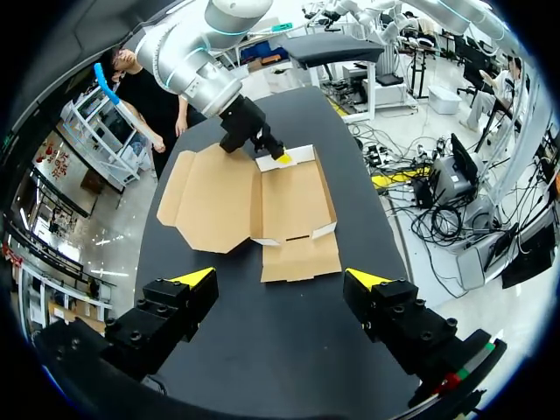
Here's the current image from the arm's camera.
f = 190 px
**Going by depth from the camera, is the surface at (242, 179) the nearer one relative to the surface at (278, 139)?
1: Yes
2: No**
1

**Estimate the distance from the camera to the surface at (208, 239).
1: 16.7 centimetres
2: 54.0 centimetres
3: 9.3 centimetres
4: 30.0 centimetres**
4

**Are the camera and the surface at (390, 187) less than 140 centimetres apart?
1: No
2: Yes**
2

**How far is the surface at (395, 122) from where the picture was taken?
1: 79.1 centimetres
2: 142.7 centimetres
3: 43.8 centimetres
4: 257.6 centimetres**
2

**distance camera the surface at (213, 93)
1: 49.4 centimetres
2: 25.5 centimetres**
2

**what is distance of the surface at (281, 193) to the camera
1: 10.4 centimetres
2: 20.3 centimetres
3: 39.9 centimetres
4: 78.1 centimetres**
3

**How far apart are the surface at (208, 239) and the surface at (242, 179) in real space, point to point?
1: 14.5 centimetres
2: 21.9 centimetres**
1

